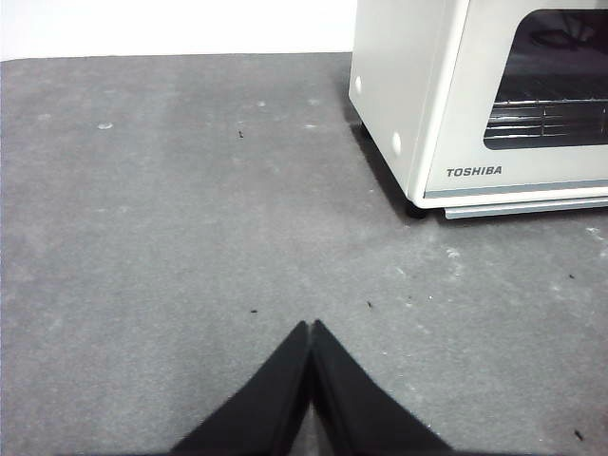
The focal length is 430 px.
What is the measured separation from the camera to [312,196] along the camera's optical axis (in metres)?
0.373

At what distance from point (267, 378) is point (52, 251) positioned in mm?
279

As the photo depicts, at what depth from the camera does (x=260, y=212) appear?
35.2 cm

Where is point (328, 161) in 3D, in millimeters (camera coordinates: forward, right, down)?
(421, 17, -65)

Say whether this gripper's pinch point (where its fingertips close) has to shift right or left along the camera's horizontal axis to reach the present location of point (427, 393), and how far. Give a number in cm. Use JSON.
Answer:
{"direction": "right", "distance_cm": 6.0}

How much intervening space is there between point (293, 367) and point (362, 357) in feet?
0.530

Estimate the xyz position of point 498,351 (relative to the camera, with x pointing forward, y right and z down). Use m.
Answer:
(0.251, 0.108, 0.071)

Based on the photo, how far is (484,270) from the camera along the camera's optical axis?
1.002 feet

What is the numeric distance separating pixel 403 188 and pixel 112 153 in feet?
0.924

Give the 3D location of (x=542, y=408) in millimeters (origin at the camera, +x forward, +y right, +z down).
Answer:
(224, 120, 93)

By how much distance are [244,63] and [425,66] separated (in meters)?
0.438

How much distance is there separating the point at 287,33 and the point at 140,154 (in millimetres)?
369

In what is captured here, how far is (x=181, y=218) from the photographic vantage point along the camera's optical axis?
342mm

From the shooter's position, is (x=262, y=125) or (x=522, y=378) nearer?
(x=522, y=378)

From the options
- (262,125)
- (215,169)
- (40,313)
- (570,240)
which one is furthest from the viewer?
(262,125)

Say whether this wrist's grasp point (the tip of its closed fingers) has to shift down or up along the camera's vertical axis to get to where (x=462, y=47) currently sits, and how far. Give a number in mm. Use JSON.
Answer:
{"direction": "up", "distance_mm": 133}

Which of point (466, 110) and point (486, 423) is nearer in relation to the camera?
point (486, 423)

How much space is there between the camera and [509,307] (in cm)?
27.8

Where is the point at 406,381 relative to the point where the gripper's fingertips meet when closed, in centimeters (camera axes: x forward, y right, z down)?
(11.0, 5.0, 5.3)

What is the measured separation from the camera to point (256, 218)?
1.129 feet

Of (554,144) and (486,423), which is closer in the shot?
(486,423)

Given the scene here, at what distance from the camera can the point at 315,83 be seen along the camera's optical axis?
0.592 meters

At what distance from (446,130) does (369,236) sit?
0.316ft

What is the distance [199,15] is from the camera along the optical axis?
0.642 metres

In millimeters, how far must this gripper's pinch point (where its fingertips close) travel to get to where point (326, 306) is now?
152

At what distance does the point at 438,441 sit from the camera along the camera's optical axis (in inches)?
2.59

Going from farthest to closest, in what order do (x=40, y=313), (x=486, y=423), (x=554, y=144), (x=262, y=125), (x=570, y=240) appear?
(x=262, y=125) > (x=570, y=240) > (x=554, y=144) > (x=40, y=313) > (x=486, y=423)
